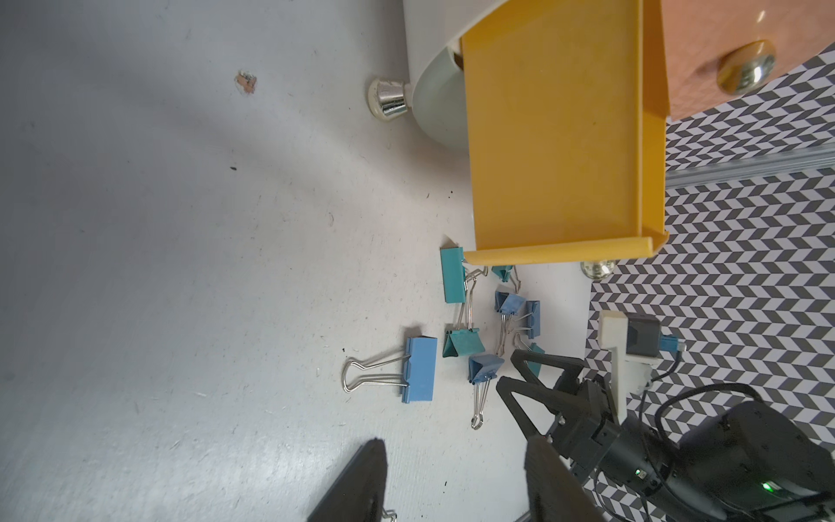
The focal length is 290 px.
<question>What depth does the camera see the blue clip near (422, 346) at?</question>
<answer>25 cm</answer>
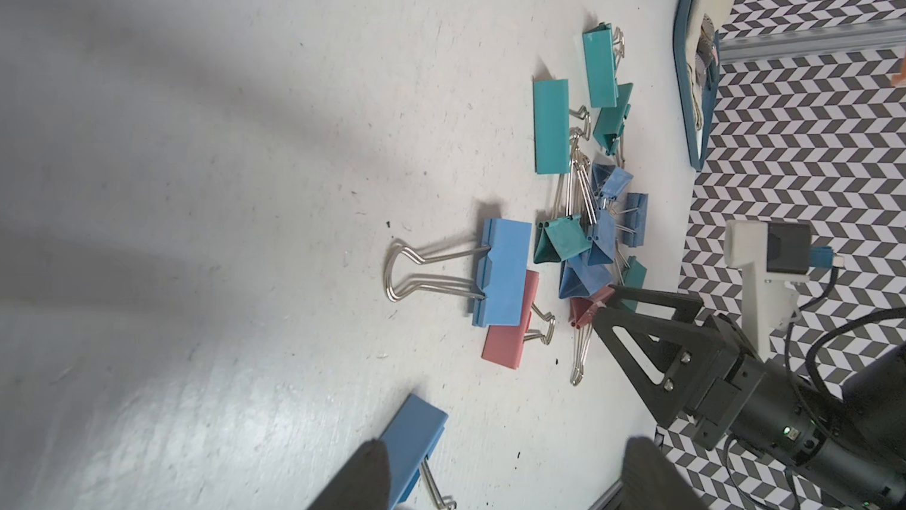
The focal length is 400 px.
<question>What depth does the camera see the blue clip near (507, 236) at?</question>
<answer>20 cm</answer>
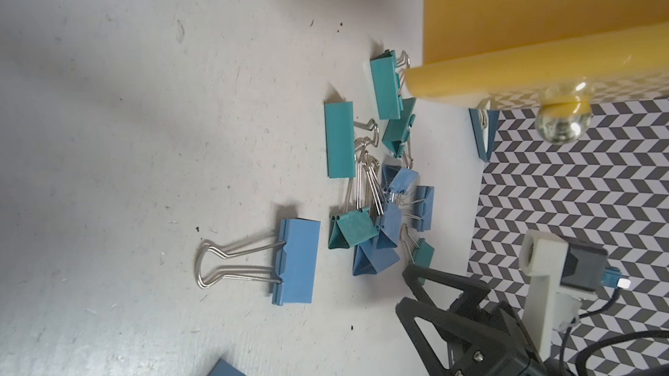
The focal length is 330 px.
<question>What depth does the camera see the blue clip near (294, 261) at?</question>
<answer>21 cm</answer>
